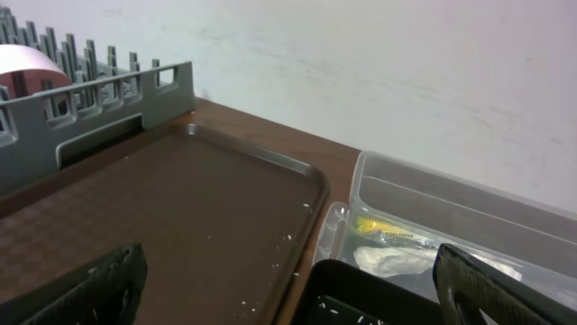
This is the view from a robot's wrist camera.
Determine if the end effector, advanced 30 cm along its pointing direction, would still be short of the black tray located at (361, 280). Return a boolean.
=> False
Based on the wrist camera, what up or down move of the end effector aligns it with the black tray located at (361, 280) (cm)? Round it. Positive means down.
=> +14
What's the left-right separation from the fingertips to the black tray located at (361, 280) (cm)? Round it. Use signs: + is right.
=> +7
